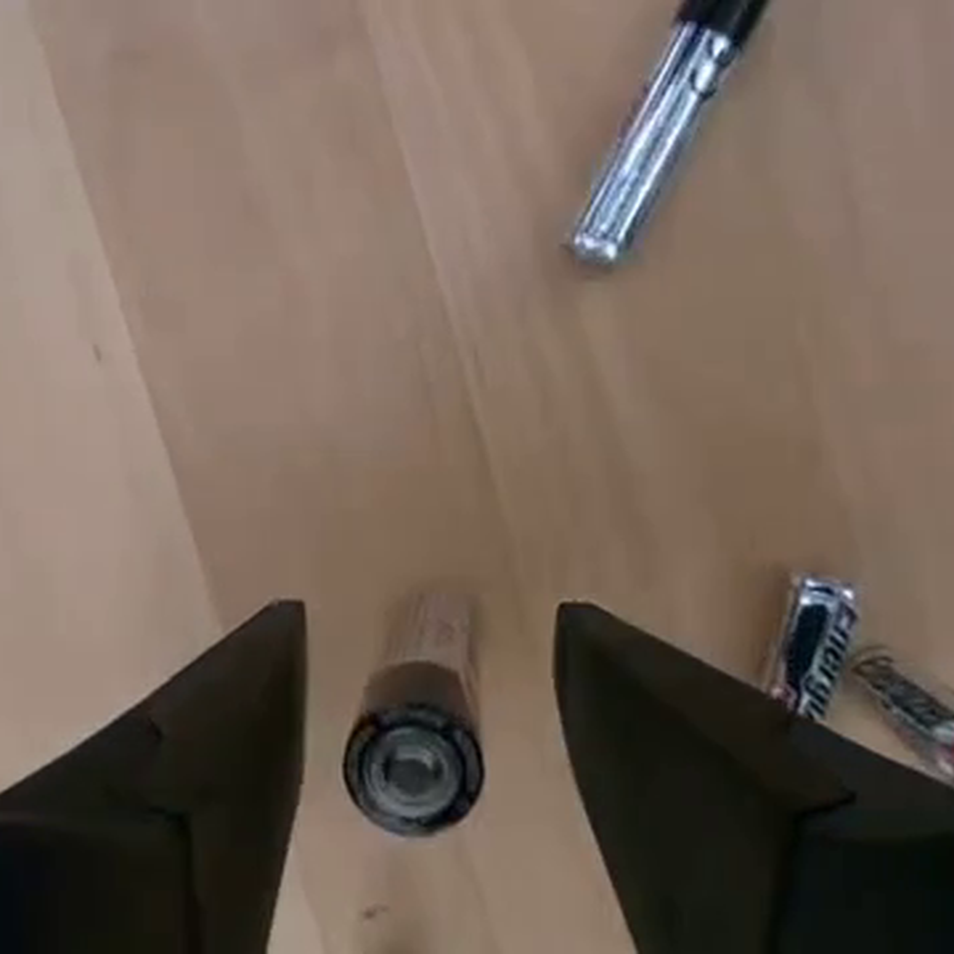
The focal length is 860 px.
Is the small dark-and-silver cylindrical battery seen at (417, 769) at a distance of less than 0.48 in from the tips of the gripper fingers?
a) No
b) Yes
a)
